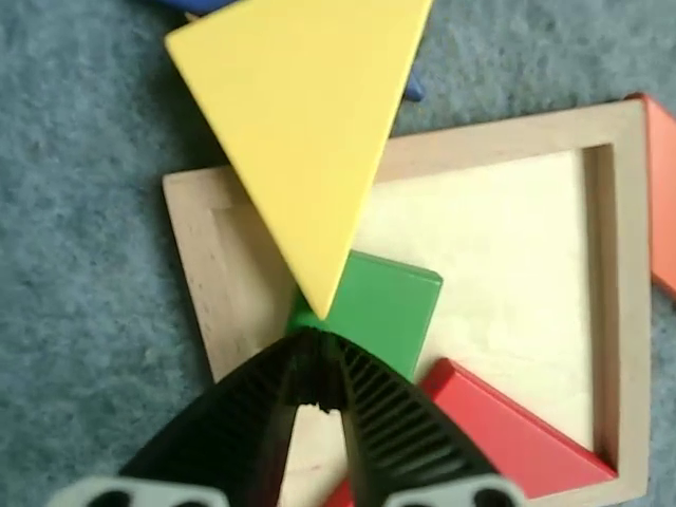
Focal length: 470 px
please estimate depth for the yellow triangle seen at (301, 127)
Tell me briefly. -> It's roughly 10.1 cm from the lens.
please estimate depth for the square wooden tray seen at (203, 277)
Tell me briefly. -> It's roughly 11.4 cm from the lens.
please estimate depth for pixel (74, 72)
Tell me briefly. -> It's roughly 10.8 cm from the lens.
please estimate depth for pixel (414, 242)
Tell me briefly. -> It's roughly 12.7 cm from the lens.
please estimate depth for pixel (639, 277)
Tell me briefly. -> It's roughly 13.2 cm from the lens.
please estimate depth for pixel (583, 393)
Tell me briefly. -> It's roughly 14.7 cm from the lens.
